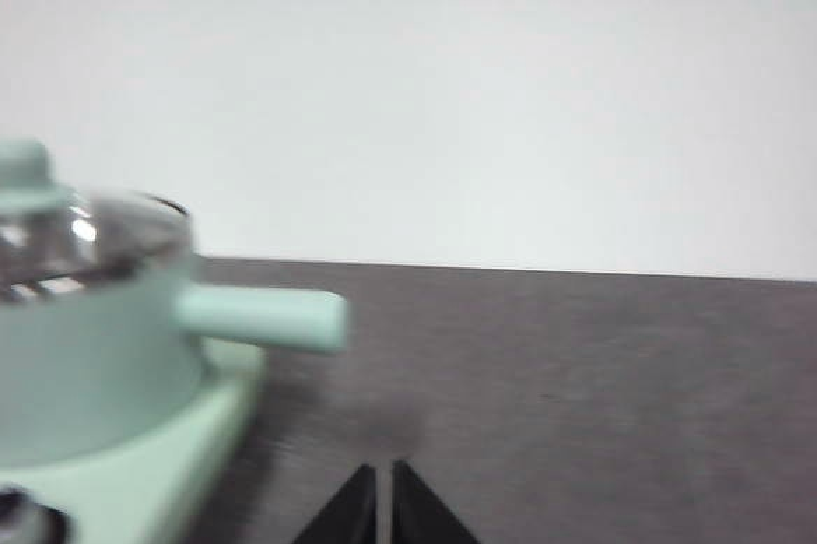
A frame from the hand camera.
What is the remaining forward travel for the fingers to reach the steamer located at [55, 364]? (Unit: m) About 0.151 m along the axis.
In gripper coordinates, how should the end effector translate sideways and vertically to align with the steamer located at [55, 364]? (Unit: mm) Shift 143 mm to the left and 41 mm down.
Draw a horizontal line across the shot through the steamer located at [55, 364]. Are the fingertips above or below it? In the shot, the fingertips are below the steamer located at [55, 364].
